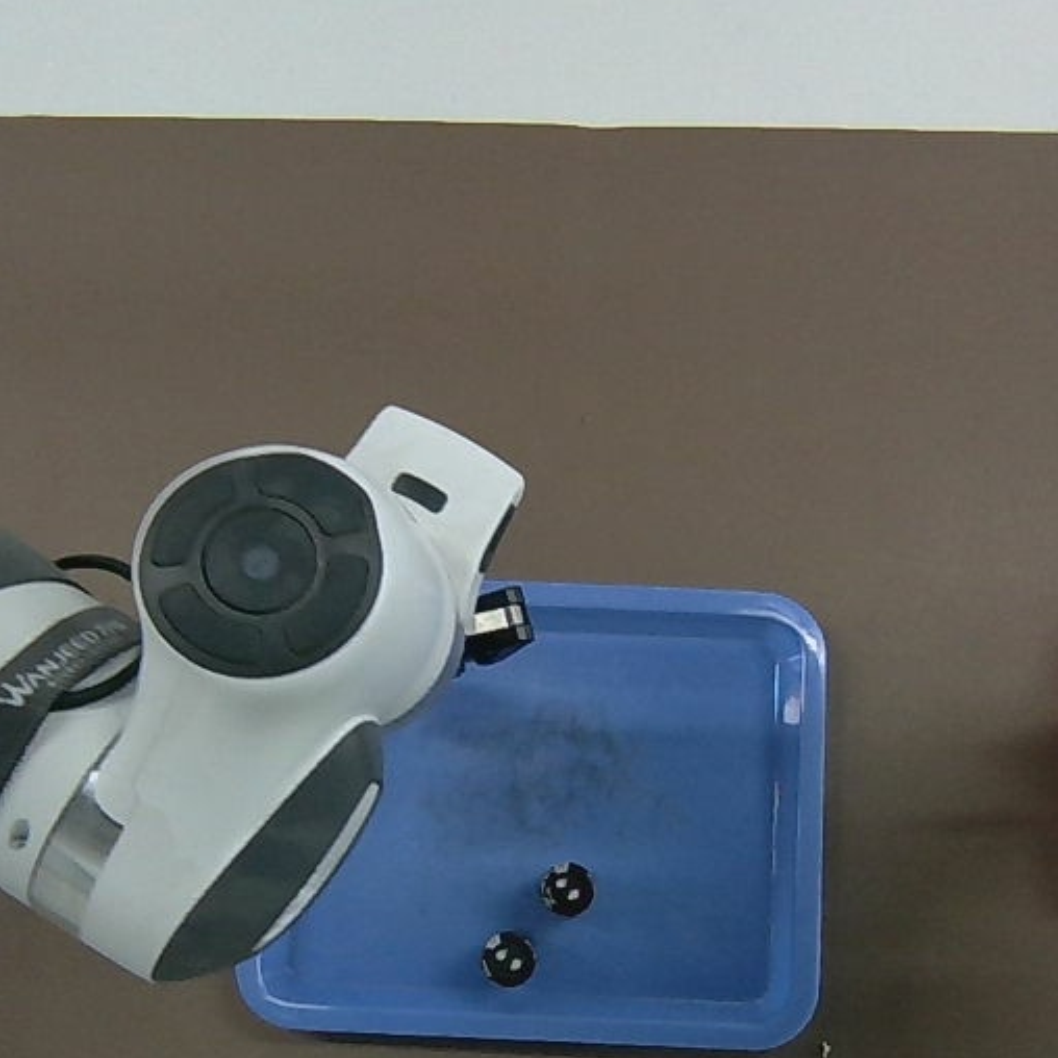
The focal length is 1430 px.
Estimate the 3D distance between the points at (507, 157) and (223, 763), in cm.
60.4
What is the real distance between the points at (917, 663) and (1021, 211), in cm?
29.5
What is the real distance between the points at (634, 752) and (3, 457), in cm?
42.7
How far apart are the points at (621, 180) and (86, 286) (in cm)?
34.0
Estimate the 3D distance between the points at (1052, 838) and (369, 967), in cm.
41.3
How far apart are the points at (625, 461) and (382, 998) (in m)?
0.36
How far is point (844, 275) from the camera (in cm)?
88.8
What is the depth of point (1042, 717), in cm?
85.4
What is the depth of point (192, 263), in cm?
88.8
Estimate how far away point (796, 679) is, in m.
0.84
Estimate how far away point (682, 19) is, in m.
0.92
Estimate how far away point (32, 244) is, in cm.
88.8
